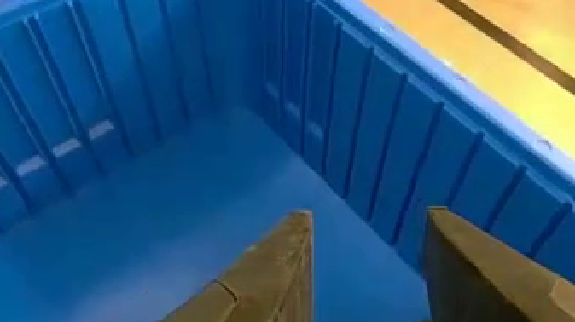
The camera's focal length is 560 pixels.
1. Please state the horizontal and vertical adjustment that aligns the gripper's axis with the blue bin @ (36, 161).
0.248 metres to the left / 0.123 metres down.
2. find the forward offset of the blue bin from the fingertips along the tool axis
0.323 metres.
